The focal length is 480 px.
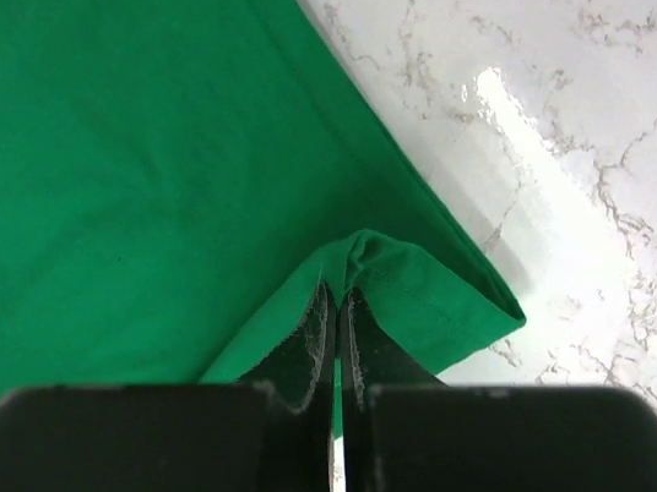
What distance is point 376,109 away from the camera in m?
0.176

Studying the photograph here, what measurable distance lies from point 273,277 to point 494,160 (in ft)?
0.335

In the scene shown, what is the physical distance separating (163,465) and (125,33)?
19.0 centimetres

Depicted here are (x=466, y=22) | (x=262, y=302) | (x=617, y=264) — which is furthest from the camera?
(x=262, y=302)

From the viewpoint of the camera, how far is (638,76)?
15.5 cm

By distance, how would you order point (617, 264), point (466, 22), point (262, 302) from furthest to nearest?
point (262, 302), point (617, 264), point (466, 22)

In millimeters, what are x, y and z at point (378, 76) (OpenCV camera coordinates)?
(18, -62, 171)

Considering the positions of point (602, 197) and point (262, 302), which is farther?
point (262, 302)

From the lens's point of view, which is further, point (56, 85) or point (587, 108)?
point (56, 85)

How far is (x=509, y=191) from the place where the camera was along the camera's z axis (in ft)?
0.583

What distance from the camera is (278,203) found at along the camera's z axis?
0.644 ft

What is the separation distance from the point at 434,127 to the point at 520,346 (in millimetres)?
100

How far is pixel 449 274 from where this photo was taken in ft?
0.588

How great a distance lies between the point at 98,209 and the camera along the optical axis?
21.2 centimetres

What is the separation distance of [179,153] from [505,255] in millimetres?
137

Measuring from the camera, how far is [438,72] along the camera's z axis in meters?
0.167

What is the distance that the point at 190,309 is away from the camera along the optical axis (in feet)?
0.733

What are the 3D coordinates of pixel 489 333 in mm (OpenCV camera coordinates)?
(65, 35, 192)

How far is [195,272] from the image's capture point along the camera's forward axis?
216mm

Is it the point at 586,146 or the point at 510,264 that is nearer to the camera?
the point at 586,146

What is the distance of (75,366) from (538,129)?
0.794 feet

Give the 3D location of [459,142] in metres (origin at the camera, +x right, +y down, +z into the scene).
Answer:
(0.048, -0.038, 0.175)
